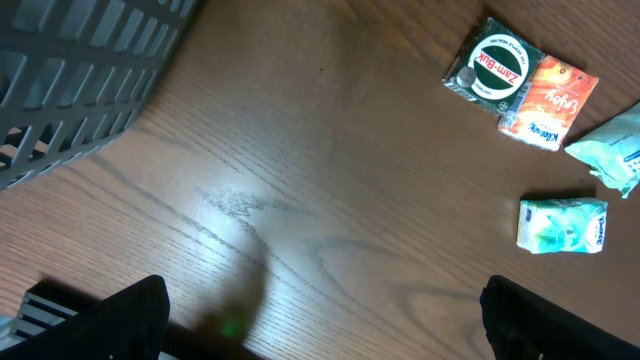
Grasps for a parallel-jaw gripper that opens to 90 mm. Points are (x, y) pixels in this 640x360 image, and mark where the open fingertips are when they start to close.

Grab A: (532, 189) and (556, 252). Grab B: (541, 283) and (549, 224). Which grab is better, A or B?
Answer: A

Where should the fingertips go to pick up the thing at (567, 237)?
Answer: [[536, 188], [564, 253]]

